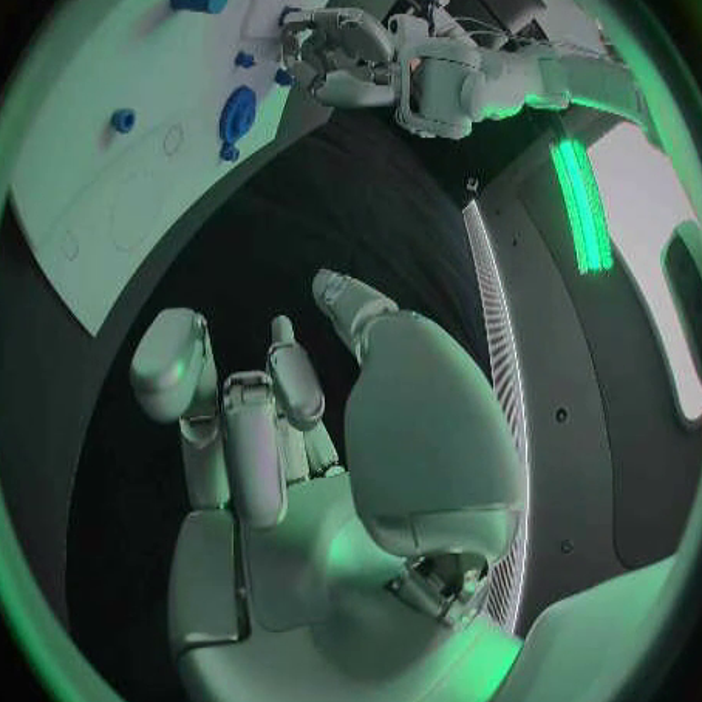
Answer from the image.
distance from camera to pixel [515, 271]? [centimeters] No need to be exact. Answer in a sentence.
Pixel [515, 271] is at a depth of 143 cm.
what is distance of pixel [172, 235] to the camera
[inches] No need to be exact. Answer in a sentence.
Looking through the camera, pixel [172, 235] is about 8 in away.
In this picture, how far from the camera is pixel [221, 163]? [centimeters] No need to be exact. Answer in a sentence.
Relative to the camera, pixel [221, 163] sits at a depth of 20 cm.
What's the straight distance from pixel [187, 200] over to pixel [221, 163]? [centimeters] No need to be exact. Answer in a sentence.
Pixel [187, 200] and pixel [221, 163] sit about 7 cm from each other.
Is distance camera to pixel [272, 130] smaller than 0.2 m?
No.
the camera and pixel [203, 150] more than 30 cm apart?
No.
